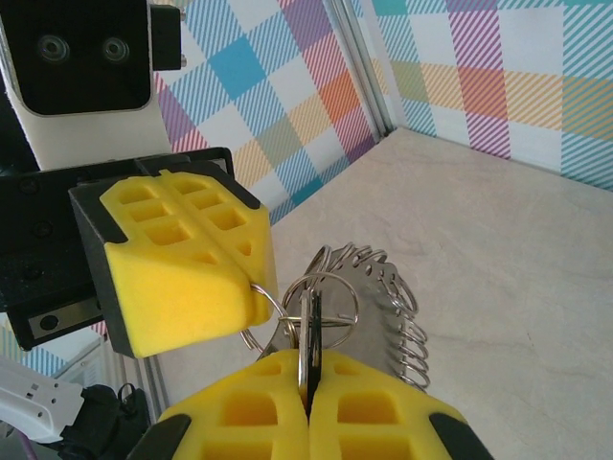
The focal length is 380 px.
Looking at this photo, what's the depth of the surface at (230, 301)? It's 0.092 m away.
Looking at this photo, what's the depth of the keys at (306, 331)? It's 0.077 m away.
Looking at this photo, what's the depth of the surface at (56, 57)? It's 0.121 m away.
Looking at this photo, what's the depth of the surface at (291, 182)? It's 0.882 m away.
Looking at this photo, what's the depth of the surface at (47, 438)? It's 0.448 m away.
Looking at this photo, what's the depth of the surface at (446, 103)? It's 0.704 m away.
